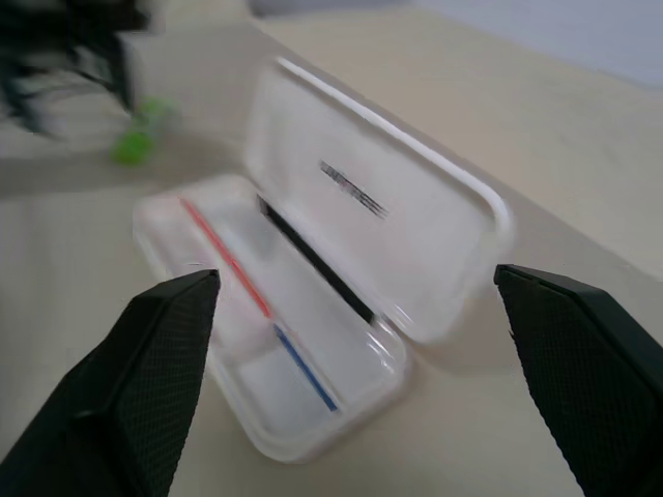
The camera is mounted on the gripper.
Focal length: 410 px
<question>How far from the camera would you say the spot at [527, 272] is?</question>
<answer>~90 mm</answer>
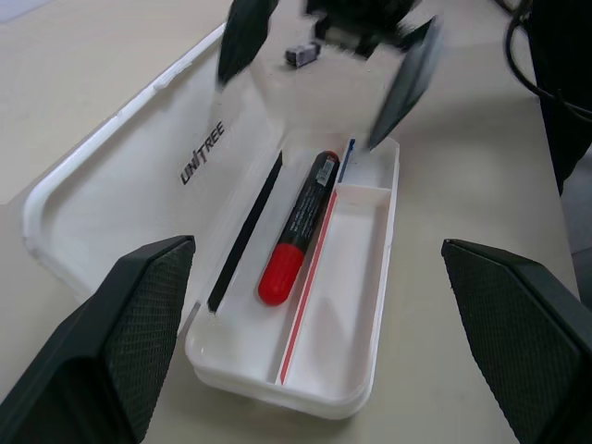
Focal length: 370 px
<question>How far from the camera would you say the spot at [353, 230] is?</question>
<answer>~229 mm</answer>
